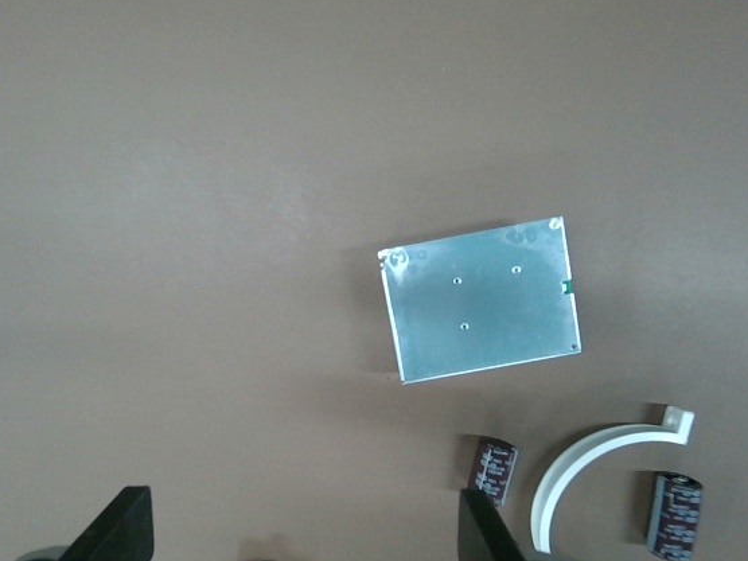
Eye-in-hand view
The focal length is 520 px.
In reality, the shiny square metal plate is 12.9 centimetres wide.
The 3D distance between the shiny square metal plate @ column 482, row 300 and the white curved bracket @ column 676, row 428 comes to 18.2 centimetres.
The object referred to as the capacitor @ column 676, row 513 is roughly 6.5 centimetres long.
